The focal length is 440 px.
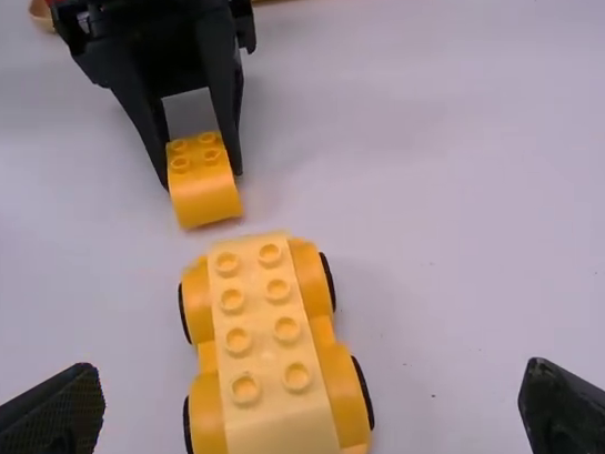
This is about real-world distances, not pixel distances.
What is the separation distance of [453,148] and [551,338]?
0.12 m

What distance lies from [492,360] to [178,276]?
0.14 m

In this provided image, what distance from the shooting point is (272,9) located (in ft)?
1.27

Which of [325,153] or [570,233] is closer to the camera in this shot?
[570,233]

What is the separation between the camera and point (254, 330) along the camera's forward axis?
145 mm

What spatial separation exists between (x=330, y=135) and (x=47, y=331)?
18.3 cm

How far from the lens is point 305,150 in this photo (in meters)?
0.26

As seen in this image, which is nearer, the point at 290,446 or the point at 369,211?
the point at 290,446

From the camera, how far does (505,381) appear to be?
0.17 metres

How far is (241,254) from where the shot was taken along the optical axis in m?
0.16

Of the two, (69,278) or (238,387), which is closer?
(238,387)

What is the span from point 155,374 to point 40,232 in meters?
0.11

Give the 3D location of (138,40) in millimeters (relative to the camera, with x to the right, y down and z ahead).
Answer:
(-83, -94, 219)

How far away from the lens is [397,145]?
0.26 metres

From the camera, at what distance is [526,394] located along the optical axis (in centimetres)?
9.2

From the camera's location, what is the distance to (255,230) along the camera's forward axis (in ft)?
0.74

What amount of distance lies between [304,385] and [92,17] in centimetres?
20.3

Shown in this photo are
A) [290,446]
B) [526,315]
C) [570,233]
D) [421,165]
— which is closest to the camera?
[290,446]

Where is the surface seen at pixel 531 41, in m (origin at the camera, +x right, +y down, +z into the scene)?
(0.176, -0.143, 0.330)

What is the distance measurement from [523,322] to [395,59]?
218 millimetres

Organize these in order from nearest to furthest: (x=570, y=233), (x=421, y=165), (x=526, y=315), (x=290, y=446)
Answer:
1. (x=290, y=446)
2. (x=526, y=315)
3. (x=570, y=233)
4. (x=421, y=165)

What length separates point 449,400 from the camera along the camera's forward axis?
165 millimetres

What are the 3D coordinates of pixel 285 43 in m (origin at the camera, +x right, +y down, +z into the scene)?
(-0.013, -0.147, 0.347)
